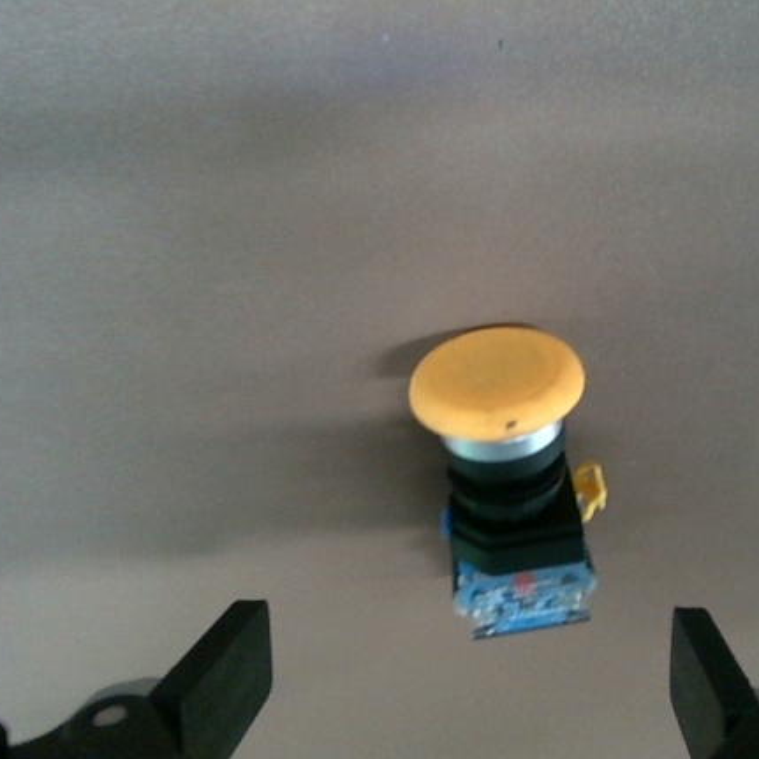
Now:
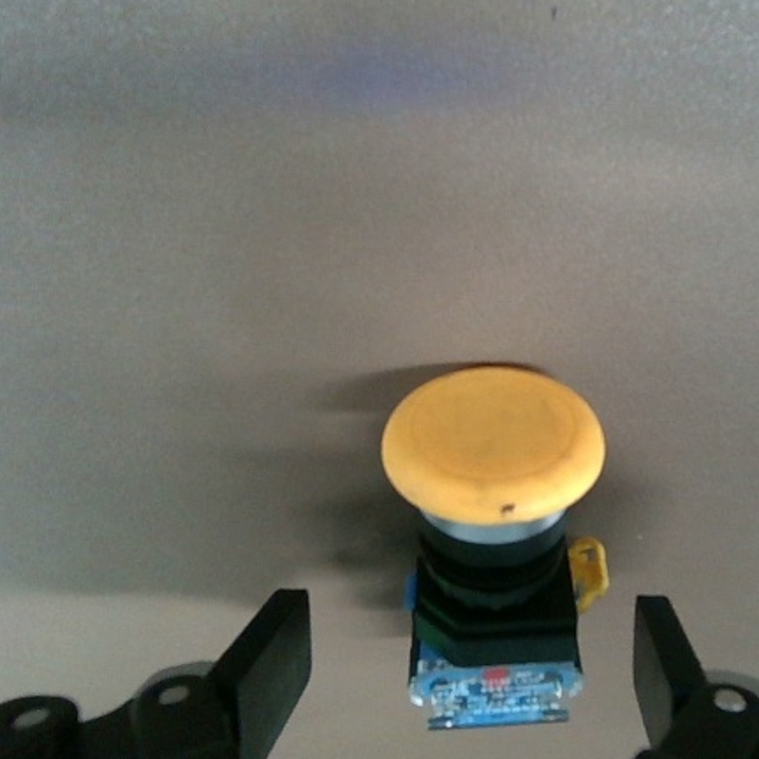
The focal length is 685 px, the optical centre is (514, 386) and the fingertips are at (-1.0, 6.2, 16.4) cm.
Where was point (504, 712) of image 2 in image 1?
[534, 616]
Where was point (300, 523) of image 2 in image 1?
[352, 478]
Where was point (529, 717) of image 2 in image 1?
[556, 619]
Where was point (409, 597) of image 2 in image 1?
[445, 526]
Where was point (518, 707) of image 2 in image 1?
[546, 610]
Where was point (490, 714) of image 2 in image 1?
[523, 619]
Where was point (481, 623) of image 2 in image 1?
[505, 534]
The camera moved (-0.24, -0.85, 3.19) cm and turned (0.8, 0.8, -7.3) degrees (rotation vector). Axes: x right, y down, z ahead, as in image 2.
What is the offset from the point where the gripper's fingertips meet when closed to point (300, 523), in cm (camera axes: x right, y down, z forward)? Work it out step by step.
In image 1: (352, 478)
Lens distortion: small
Without the rotation = (352, 478) rotated by (-0.8, -0.8, 7.3) degrees = (331, 466)
Disparity in y = 466 - 523 = -57 px
Pixels from centre = 466 - 386 = 80 px
Depth = (focal length · move down - pixels from centre · move ahead) / disparity = (685 · (-0.85) - 80 · 3.19) / (-57) = (-582.25 - 255.2) / (-57) = -837.45 / (-57) = 14.7 cm
Right of the camera = (x - centre x) · depth / focal length = (300 - 514) · 14.7 / 685 = -4.6 cm
Down from the camera = (y - centre y) · depth / focal length = (523 - 386) · 14.7 / 685 = 2.9 cm
From the fingertips = (right, down, depth) - fingertips = (-4.6, 2.9, 14.7) - (-1.0, 6.2, 16.4) = (-3.6, -3.3, -1.7) cm
Between the fingers? no
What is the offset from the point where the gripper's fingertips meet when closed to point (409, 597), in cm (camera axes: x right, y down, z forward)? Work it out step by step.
In image 1: (445, 526)
Lens distortion: small
Without the rotation = (445, 526) rotated by (-0.8, -0.8, 7.3) degrees = (417, 526)
Disparity in y = 526 - 597 = -71 px
Pixels from centre = 526 - 386 = 140 px
Depth = (focal length · move down - pixels from centre · move ahead) / disparity = (685 · (-0.85) - 140 · 3.19) / (-71) = (-582.25 - 446.6) / (-71) = -1028.85 / (-71) = 14.5 cm
Right of the camera = (x - centre x) · depth / focal length = (409 - 514) · 14.5 / 685 = -2.2 cm
Down from the camera = (y - centre y) · depth / focal length = (597 - 386) · 14.5 / 685 = 4.5 cm
From the fingertips = (right, down, depth) - fingertips = (-2.2, 4.5, 14.5) - (-1.0, 6.2, 16.4) = (-1.2, -1.7, -1.9) cm
Between the fingers? no
